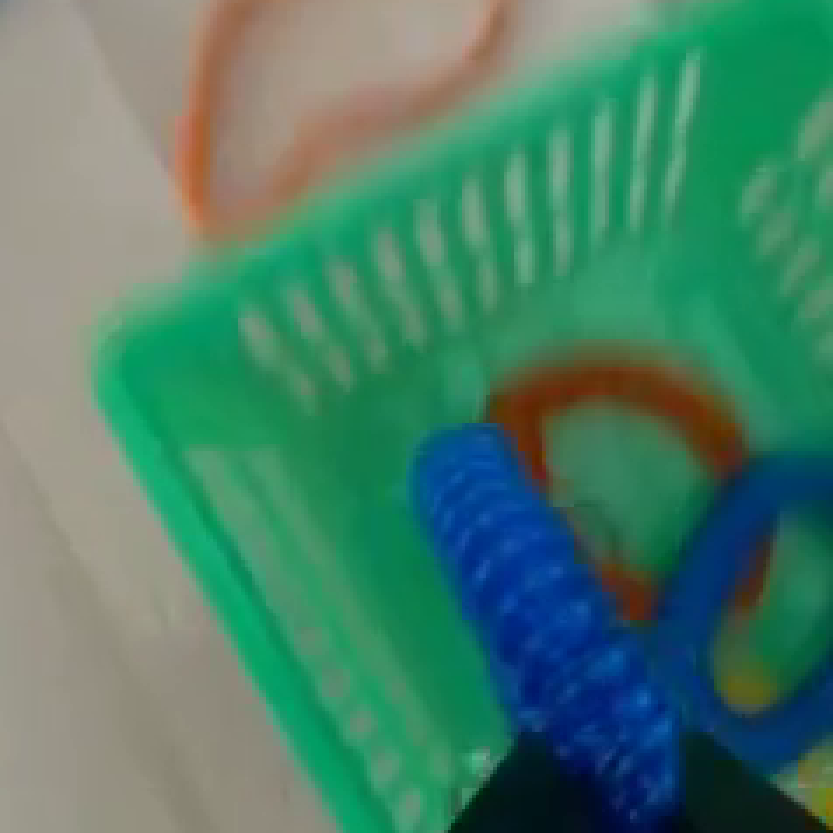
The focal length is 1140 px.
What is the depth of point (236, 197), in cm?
20.1
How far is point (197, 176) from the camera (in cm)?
20.0
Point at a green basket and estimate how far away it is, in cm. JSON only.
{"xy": [708, 204], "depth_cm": 19.6}
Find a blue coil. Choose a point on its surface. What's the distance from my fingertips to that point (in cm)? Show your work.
Where the fingertips would meet: at (624, 767), depth ≈ 10.9 cm
Blue coil: at (582, 698), depth ≈ 9.6 cm
Ahead = object depth − fingertip depth = 9.6 − 10.9 = -1.3 cm
Right of the fingertips ≈ -0.5 cm
Down from the fingertips ≈ -0.8 cm
Straight-line distance = √(ahead² + right² + down²) = √((-1.3)² + (-0.5)² + (-0.8)²) = 1.6 cm
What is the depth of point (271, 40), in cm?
20.0
